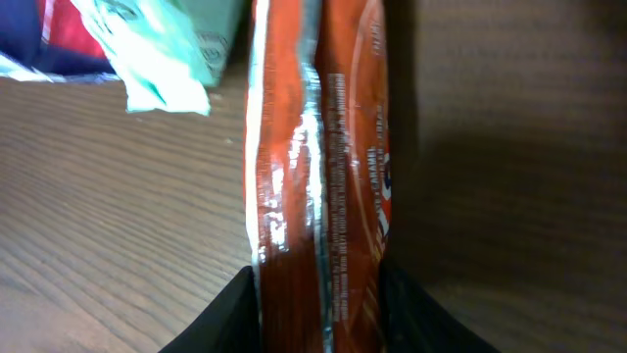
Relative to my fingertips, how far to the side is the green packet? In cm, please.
left: 3.5
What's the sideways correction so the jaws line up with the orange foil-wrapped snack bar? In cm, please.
right: 0.2
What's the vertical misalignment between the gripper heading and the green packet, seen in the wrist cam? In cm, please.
up: 6.9
